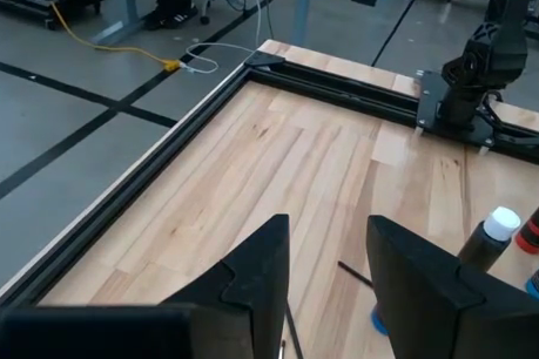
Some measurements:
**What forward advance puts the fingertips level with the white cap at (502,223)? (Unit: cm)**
22.8 centimetres.

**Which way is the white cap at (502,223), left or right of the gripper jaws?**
Right.

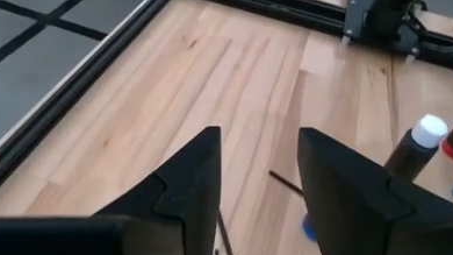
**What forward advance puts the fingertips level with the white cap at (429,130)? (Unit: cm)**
23.1 centimetres.

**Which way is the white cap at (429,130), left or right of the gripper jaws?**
Right.

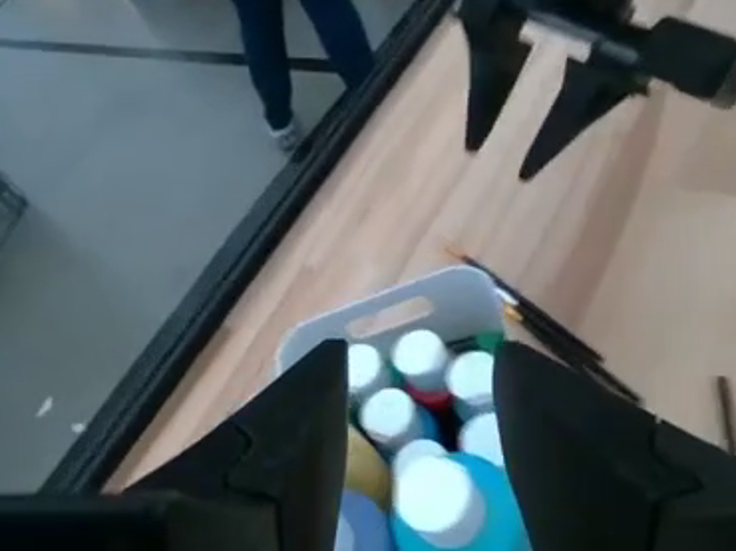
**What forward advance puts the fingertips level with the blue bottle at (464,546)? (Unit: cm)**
8.2 centimetres.

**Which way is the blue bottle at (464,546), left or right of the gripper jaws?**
Right.

